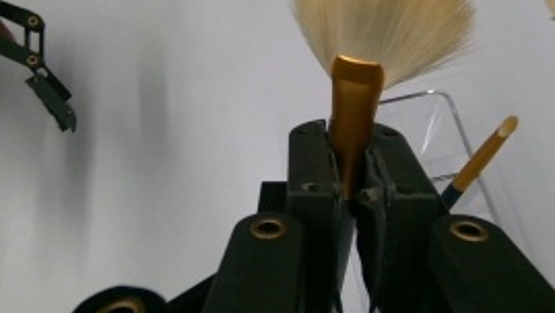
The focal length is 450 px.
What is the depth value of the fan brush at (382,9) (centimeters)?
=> 8.1
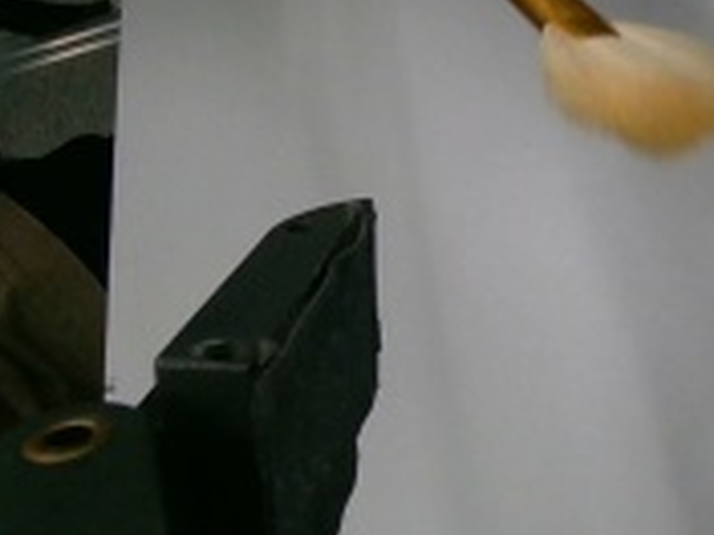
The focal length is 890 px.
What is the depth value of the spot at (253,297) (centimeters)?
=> 8.0
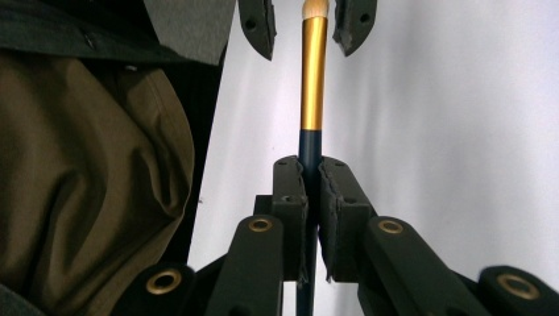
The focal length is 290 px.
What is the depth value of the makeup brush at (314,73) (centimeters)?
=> 8.2
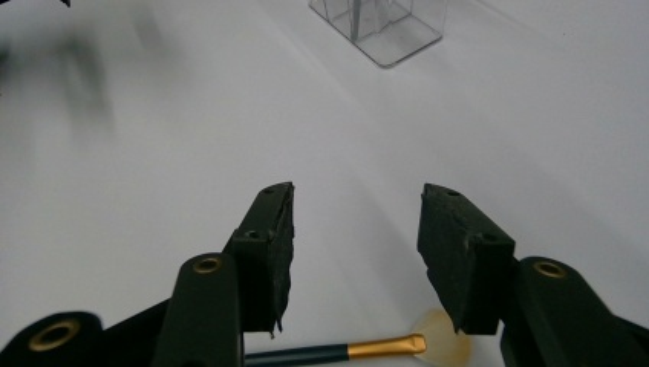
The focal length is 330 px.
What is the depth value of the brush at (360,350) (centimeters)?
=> 15.3
